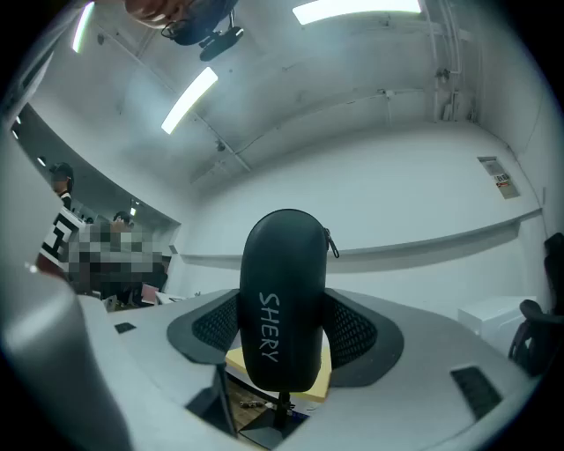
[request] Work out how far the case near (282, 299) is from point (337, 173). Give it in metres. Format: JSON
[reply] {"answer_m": 1.52}
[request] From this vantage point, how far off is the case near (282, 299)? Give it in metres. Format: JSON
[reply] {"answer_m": 0.09}
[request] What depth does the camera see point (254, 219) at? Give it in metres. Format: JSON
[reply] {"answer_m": 1.64}
